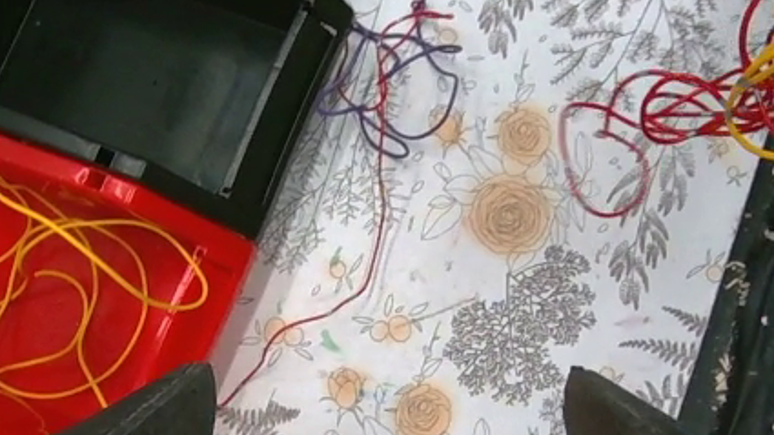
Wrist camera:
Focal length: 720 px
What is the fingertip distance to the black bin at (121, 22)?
About 306mm
